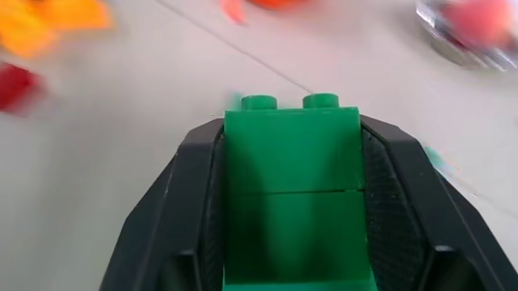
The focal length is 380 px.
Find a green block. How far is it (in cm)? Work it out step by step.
Location: (299, 236)
Endpoints: (294, 194), (297, 282)
Size in the image = √((297 - 294)² + (282 - 194)²) = 88 px
True size ≈ 1.9 cm
Distance = focal length × true size / size in the image = 380 × 1.9 / 88 = 8.2 cm
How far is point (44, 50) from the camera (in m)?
0.311
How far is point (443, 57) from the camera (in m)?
0.467
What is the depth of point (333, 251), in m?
0.084
